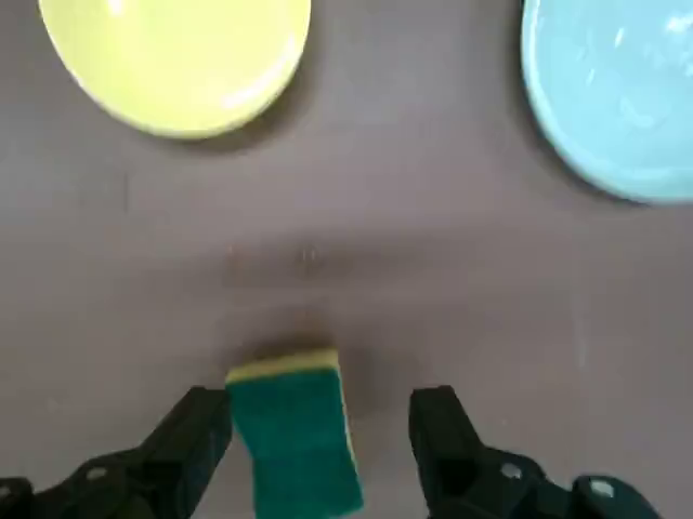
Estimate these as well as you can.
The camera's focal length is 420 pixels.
Seen from the camera, the dish at (179, 60) lies at a depth of 0.225 m.
The distance from pixel (148, 240) to the dish at (179, 60) is 0.105 m.
Along the camera's viewing axis, the sponge at (295, 427) is 0.250 m out.
Pixel (462, 314) has a depth from the camera of 0.270 m.
Measured in 3D, the distance from pixel (273, 227) to the sponge at (295, 427) is 0.121 m.
The picture puts pixel (318, 117) at a depth of 0.242 m.
The estimated distance from pixel (382, 453) to pixel (260, 60) is 0.260 m.
